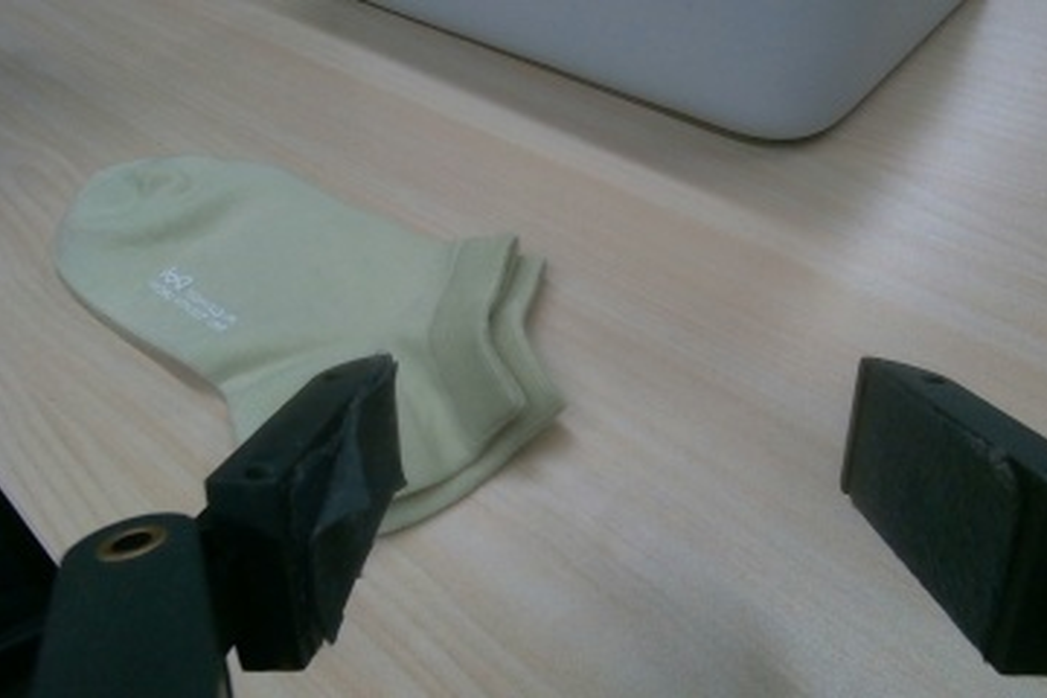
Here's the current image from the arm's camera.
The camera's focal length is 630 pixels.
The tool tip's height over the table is 2.0 inches.
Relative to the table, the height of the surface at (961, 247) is 0.0 inches.
